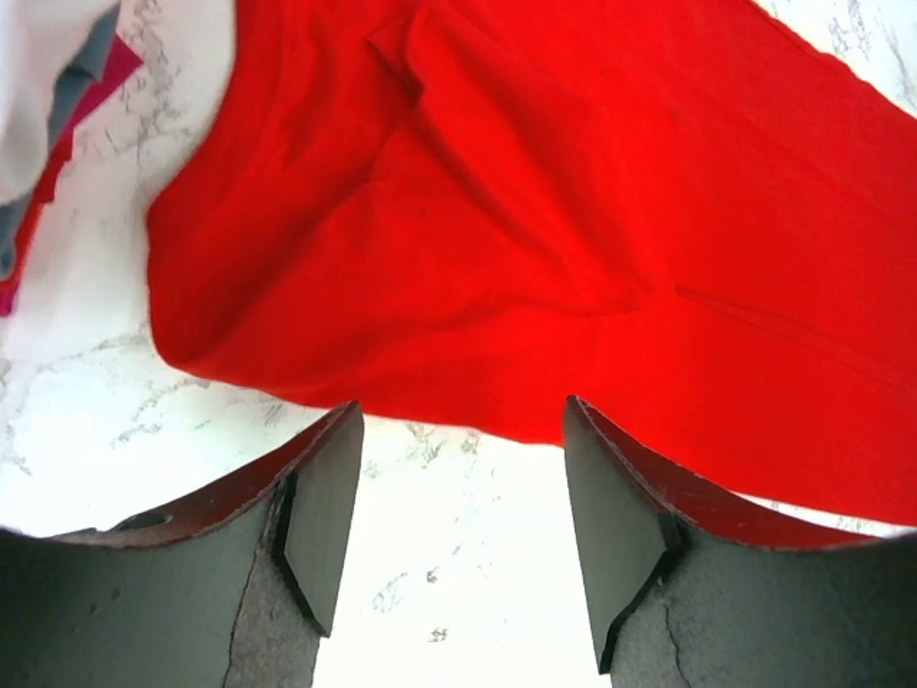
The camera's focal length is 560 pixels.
Is the red cloth at pixel (460, 211) to the left or right of the white cloth at pixel (43, 32) in the image? Format: JSON
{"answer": "right"}
If we drive the gripper forward 1 centimetre, do the fingertips go past the point where they'd be even with the white cloth at pixel (43, 32)? Format: JSON
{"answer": false}
With respect to the camera, is the white cloth at pixel (43, 32) moved farther or closer when it's brought to the red cloth at pixel (460, 211)? Format: JSON
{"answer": "farther"}
